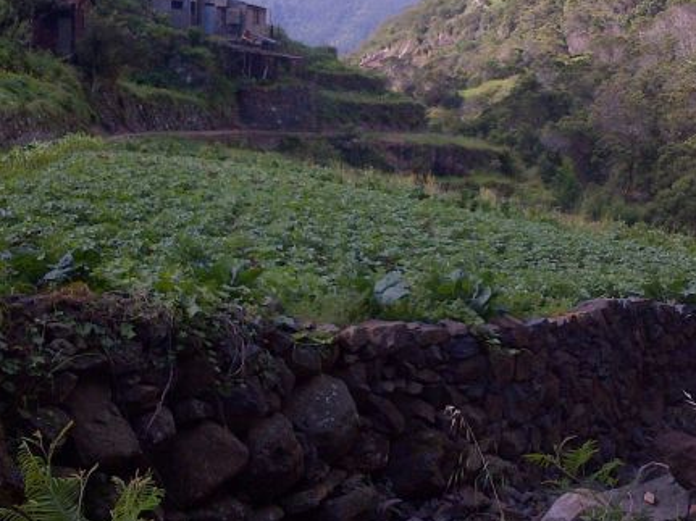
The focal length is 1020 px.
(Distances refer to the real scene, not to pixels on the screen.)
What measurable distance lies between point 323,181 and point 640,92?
2924cm

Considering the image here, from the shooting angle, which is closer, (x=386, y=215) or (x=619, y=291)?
(x=619, y=291)

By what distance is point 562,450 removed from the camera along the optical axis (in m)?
8.16

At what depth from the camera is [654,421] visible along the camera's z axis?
952 centimetres

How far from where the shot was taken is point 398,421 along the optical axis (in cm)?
681

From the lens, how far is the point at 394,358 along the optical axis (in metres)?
7.03

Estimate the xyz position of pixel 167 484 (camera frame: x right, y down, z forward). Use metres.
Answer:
(-0.93, 1.15, 5.42)

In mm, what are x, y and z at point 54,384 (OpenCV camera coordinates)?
(-1415, 592, 5053)

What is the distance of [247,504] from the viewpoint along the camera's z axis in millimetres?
5769

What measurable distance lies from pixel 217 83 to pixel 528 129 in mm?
15395

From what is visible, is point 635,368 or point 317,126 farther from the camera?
point 317,126

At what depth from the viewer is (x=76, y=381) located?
521 centimetres

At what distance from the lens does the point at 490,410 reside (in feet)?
25.0

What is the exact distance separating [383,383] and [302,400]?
79cm

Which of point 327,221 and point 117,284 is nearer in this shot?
point 117,284

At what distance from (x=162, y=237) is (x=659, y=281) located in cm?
548

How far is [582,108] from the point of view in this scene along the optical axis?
50306mm

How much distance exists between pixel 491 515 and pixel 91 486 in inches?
109

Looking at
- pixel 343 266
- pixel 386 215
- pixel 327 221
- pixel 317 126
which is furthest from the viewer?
pixel 317 126

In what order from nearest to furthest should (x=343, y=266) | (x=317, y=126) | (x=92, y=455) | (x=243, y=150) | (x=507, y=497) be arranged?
1. (x=92, y=455)
2. (x=507, y=497)
3. (x=343, y=266)
4. (x=243, y=150)
5. (x=317, y=126)

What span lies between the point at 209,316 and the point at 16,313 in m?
1.12

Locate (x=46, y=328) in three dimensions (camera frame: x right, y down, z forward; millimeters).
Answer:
(-1509, 333, 5217)

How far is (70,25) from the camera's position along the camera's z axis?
1653 inches
